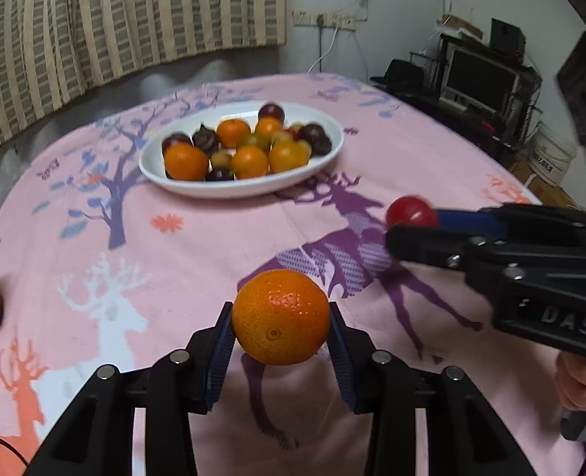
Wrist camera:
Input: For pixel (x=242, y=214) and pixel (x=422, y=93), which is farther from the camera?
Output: Pixel (x=422, y=93)
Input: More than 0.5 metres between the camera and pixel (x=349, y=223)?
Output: No
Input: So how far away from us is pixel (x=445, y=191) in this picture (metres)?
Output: Around 0.262 metres
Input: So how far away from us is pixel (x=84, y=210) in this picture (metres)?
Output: Around 0.237 metres
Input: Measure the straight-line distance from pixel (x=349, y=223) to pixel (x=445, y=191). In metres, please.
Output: Around 0.144 metres
